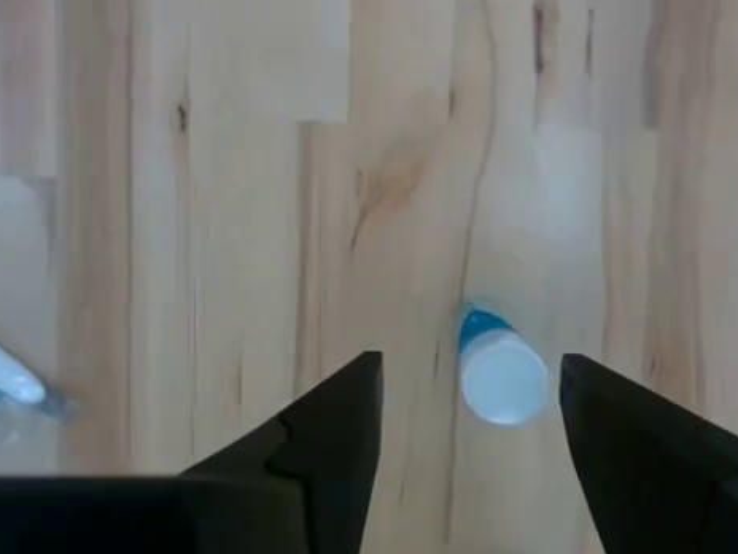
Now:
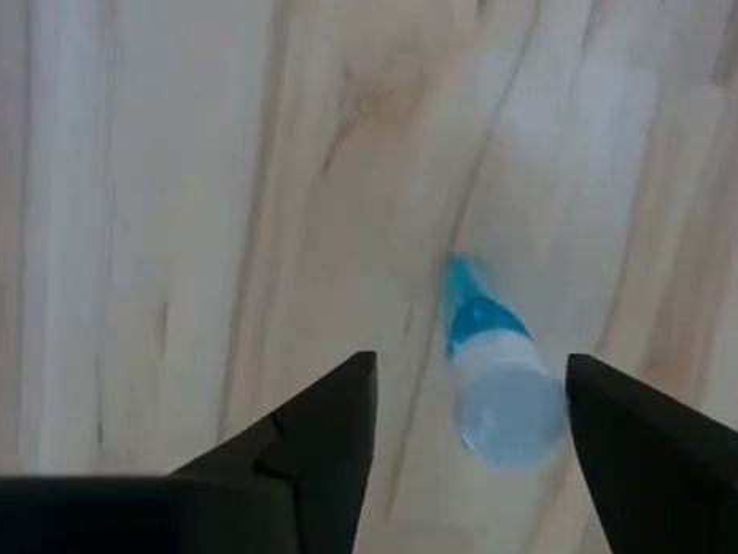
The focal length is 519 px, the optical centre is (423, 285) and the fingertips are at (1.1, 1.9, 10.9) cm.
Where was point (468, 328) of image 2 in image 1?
[470, 332]
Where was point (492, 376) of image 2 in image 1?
[487, 358]
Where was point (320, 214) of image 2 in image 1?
[353, 282]
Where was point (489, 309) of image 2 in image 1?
[487, 317]
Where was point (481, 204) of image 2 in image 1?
[479, 255]
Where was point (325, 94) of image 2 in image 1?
[344, 190]
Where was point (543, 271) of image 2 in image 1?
[541, 302]
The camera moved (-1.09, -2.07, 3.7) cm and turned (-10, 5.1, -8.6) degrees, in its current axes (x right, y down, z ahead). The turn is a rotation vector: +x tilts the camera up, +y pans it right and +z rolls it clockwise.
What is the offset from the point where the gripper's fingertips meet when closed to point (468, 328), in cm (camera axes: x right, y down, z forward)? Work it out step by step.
Match in image 1: (470, 332)
Lens distortion: small
Corrected for the turn = (470, 332) rotated by (10, -5.1, 8.6) degrees = (423, 244)
Disparity in y = 244 - 328 = -84 px
Pixels from centre = 244 - 285 = -41 px
Depth = (focal length × move down - pixels from centre × move ahead) / disparity = (519 × (-2.07) - (-41) × 3.7) / (-84) = (-1074.33 - (-151.7)) / (-84) = -922.63 / (-84) = 11.0 cm
Right of the camera = (x - centre x) × depth / focal length = (468 - 423) × 11.0 / 519 = 1.0 cm
Down from the camera = (y - centre y) × depth / focal length = (328 - 285) × 11.0 / 519 = 0.9 cm
Offset = (right, down, depth) - fingertips = (1.0, 0.9, 11.0) - (1.1, 1.9, 10.9) = (-0.1, -1.0, 0.1) cm
If I closed now, would that point be between the fingertips? yes
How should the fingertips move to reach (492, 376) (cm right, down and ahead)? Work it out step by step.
Match in image 1: (487, 358)
Lens distortion: small
Corrected for the turn = (487, 358) rotated by (10, -5.1, 8.6) degrees = (435, 272)
Disparity in y = 272 - 376 = -104 px
Pixels from centre = 272 - 285 = -13 px
Depth = (focal length × move down - pixels from centre × move ahead) / disparity = (519 × (-2.07) - (-13) × 3.7) / (-104) = (-1074.33 - (-48.1)) / (-104) = -1026.23 / (-104) = 9.9 cm
Right of the camera = (x - centre x) × depth / focal length = (492 - 423) × 9.9 / 519 = 1.3 cm
Down from the camera = (y - centre y) × depth / focal length = (376 - 285) × 9.9 / 519 = 1.7 cm
Offset = (right, down, depth) - fingertips = (1.3, 1.7, 9.9) - (1.1, 1.9, 10.9) = (0.2, -0.2, -1.0) cm
If I closed now, would that point be between the fingertips? yes
